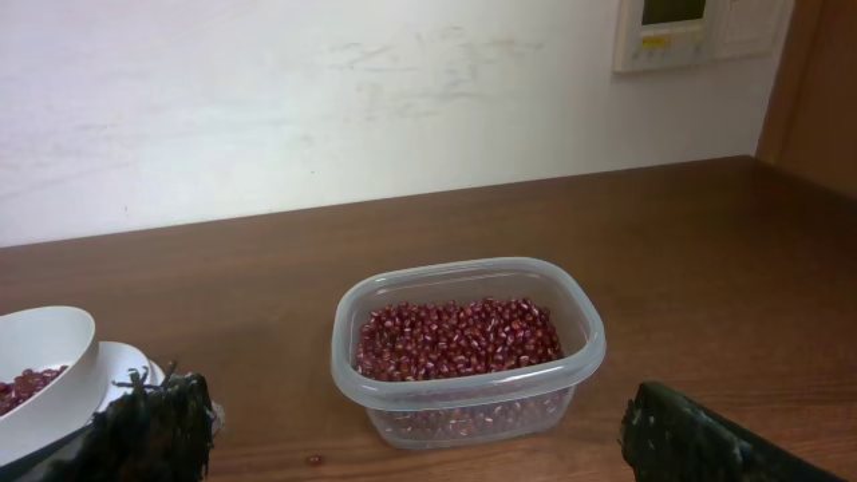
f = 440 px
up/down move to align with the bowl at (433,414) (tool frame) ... 0.117 m down
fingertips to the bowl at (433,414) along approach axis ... 0.107 m
